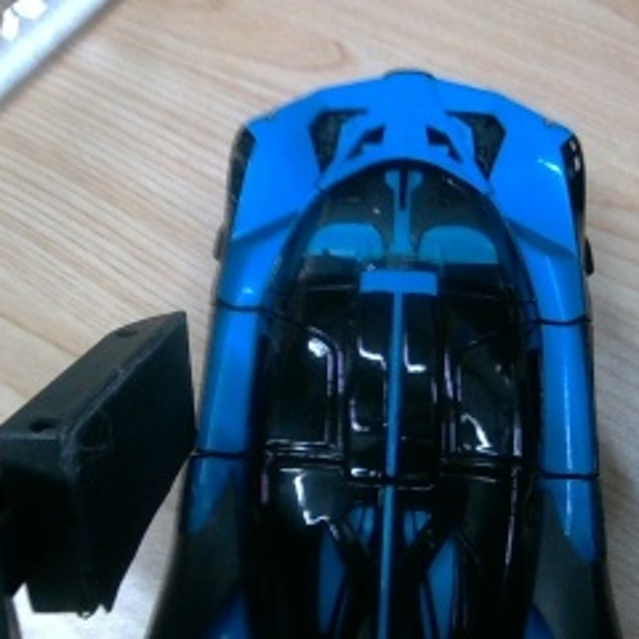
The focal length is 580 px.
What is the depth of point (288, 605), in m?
0.07
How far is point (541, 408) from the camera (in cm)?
7.9
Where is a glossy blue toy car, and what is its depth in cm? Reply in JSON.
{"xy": [392, 501], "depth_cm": 7.3}
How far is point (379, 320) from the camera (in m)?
0.08
